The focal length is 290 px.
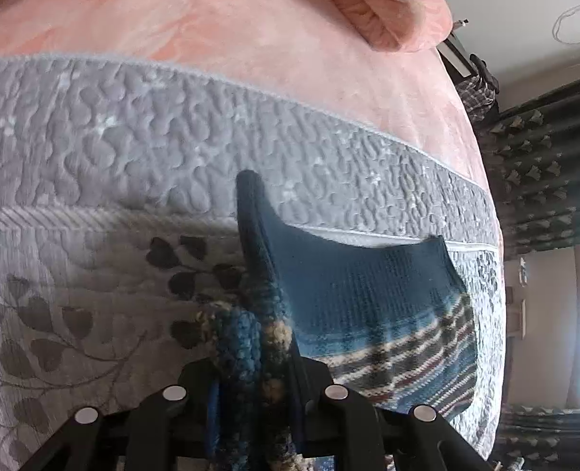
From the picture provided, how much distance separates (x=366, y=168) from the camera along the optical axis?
348 millimetres

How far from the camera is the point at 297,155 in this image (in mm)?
289

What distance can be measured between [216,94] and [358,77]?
0.257m

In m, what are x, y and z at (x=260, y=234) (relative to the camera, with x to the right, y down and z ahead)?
(-0.014, 0.000, 0.136)

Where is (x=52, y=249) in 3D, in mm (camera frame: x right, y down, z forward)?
(-155, 6, 146)

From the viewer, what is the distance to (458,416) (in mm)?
417

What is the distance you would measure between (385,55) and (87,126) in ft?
1.814

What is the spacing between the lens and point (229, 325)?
89 millimetres

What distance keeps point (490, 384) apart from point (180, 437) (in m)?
0.810

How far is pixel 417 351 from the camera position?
28.8cm

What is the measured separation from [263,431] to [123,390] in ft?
0.438

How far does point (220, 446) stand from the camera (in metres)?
0.076

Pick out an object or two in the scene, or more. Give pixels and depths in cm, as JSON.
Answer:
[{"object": "grey quilted bed", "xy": [62, 166], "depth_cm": 15.9}]

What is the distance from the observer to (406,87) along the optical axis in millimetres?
502

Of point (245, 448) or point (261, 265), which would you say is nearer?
point (245, 448)

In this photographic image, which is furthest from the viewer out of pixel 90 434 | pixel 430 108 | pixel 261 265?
pixel 430 108

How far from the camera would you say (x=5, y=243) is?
0.409 ft

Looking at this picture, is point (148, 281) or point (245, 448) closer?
point (245, 448)
